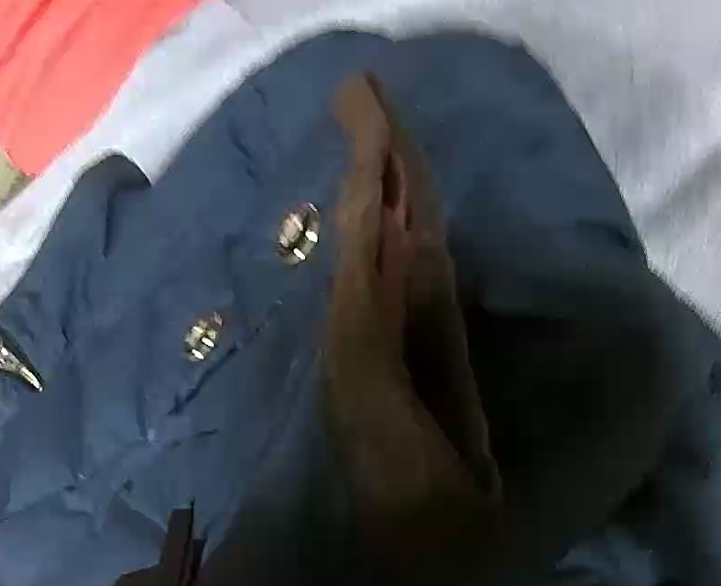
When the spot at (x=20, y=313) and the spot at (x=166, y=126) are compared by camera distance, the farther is the spot at (x=166, y=126).
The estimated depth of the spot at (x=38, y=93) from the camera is 57 cm.
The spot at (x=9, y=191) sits 83 cm from the camera.
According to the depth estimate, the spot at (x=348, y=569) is 8 cm from the camera.
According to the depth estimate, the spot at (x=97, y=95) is 56 cm from the camera.
